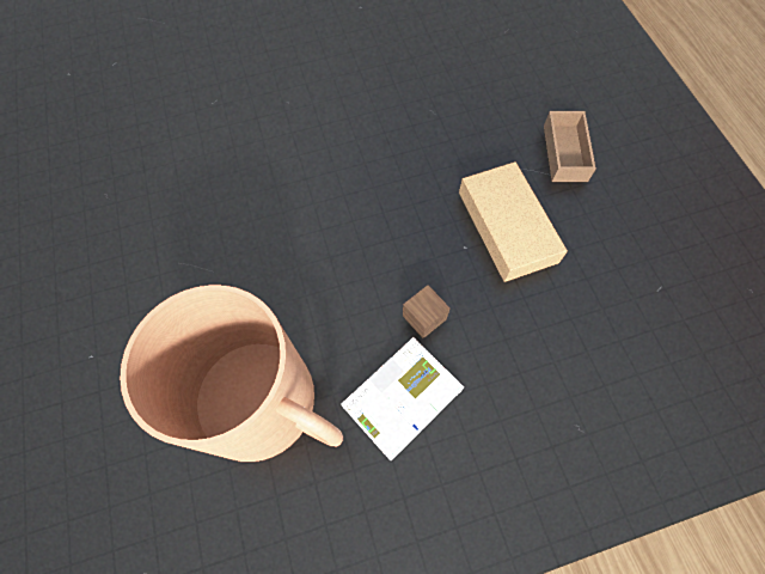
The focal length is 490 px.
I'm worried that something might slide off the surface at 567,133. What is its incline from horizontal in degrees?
0 degrees
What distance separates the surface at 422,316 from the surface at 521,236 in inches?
4 in
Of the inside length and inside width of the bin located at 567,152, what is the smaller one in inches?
1 in
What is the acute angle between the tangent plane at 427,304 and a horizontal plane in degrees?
0 degrees
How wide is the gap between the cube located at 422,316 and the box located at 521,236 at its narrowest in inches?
2 in
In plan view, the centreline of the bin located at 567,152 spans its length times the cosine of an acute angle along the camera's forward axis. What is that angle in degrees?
3 degrees
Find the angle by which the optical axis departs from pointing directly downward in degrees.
23 degrees
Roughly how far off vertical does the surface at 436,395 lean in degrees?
90 degrees
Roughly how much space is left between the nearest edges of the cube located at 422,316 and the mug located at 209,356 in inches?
3 in
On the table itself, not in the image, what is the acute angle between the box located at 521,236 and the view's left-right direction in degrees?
70 degrees
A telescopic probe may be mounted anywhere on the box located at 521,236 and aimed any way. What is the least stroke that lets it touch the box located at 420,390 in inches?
4 in
